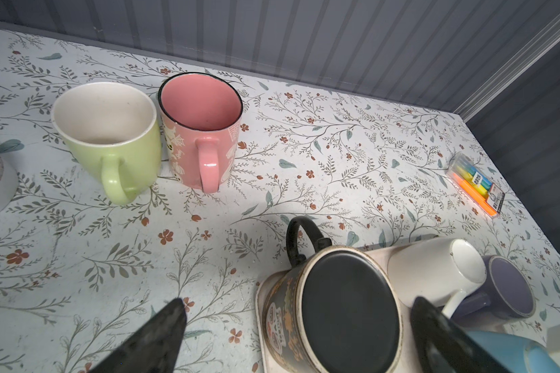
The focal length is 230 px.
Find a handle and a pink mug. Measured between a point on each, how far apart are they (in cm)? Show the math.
Handle: at (206, 145), depth ≈ 23.1 cm
Pink mug: at (200, 102), depth ≈ 29.6 cm
Difference across the image ≈ 7.0 cm
Depth difference = 29.6 - 23.1 = 6.5 cm
Distance = √(difference across the image² + depth difference²) = √(7.0² + 6.5²) = 9.6 cm
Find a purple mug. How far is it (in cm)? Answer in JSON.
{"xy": [503, 302], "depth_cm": 28.6}
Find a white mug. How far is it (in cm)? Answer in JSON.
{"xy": [438, 270], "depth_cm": 28.3}
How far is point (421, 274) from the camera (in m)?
0.302
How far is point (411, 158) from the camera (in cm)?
53.5
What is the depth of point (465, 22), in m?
0.529
